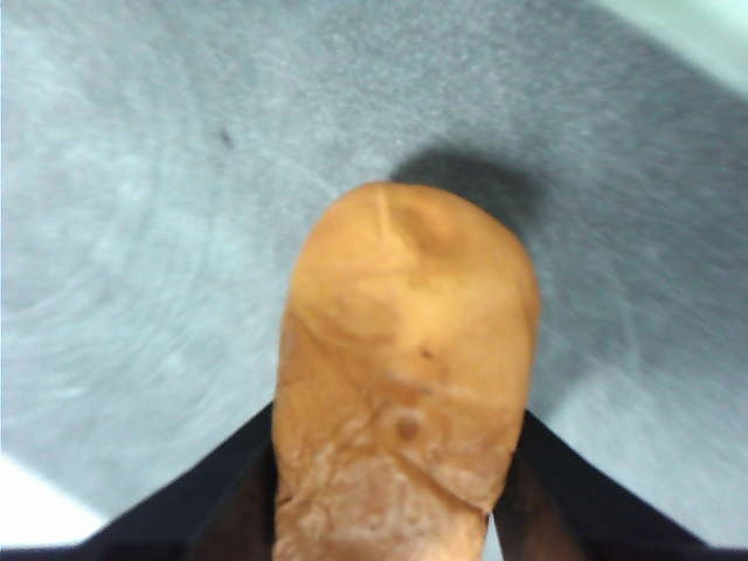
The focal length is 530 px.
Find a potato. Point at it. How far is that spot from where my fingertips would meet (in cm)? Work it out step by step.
Where the fingertips would meet: at (387, 405), depth ≈ 12.3 cm
Potato: at (403, 386), depth ≈ 9.2 cm
Ahead = object depth - fingertip depth = 9.2 - 12.3 = -3.1 cm
Right of the fingertips ≈ 0.3 cm
Down from the fingertips ≈ -1.1 cm
Total distance = √(ahead² + right² + down²) = √((-3.1)² + 0.3² + (-1.1)²) = 3.3 cm
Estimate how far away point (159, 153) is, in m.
0.146
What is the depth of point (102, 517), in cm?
18.7
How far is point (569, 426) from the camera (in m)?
0.144
